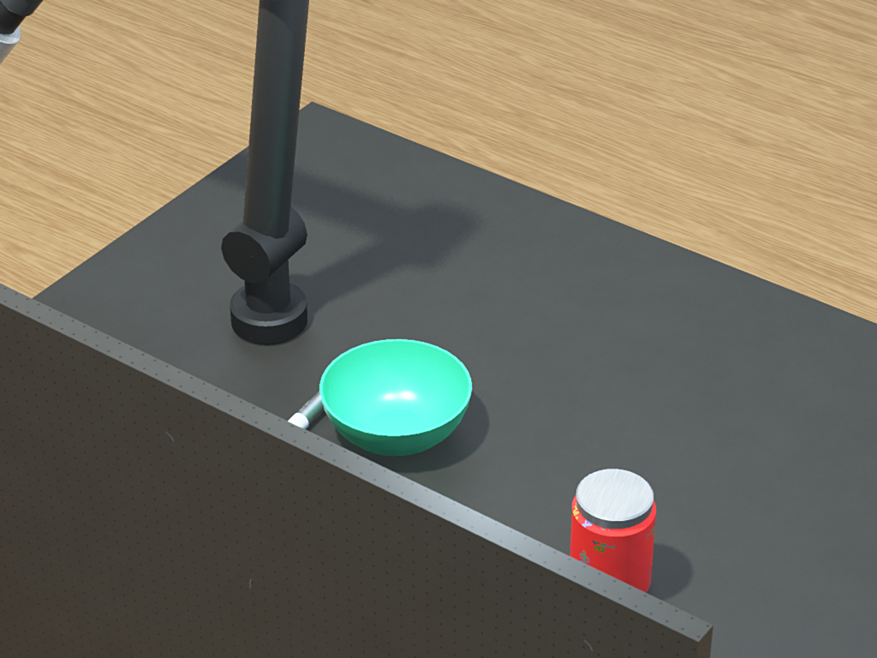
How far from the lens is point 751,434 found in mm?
2580

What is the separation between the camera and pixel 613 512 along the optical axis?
2.29 meters

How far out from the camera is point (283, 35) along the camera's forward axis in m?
2.45

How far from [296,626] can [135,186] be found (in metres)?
2.53

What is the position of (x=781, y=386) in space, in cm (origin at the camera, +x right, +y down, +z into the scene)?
(40.0, 6.7, 264.8)

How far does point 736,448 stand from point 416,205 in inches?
23.87

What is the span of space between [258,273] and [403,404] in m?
0.23

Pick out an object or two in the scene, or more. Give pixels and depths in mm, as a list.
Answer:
- jar (615, 525): 2290 mm

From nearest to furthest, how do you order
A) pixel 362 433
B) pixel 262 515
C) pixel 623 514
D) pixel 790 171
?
1. pixel 262 515
2. pixel 623 514
3. pixel 362 433
4. pixel 790 171

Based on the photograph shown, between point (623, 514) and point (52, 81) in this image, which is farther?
point (52, 81)

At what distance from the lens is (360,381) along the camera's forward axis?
2.61 metres

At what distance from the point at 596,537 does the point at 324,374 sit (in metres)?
0.42

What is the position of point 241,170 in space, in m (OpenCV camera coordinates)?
(-0.261, -0.210, 3.010)

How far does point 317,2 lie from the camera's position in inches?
190.42

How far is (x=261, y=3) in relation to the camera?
2.44m

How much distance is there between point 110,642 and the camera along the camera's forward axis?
2048 mm

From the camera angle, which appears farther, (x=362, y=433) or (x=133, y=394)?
(x=362, y=433)

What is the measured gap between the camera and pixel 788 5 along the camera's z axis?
189.71 inches
